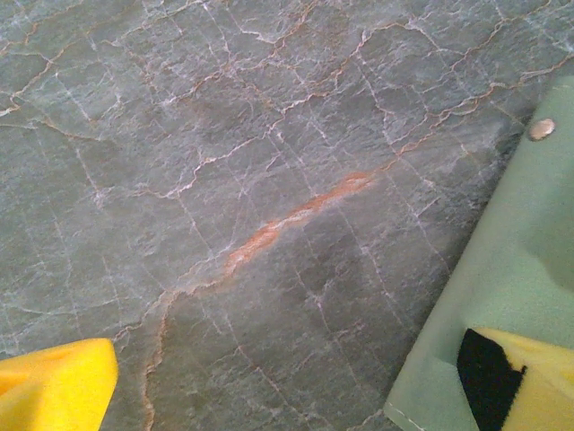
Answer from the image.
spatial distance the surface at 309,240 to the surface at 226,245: 2.6 cm
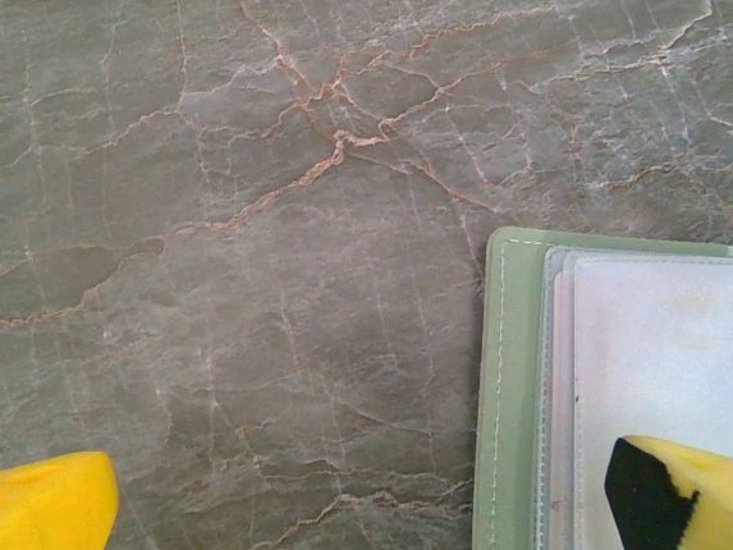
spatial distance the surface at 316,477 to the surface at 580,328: 7.3 cm
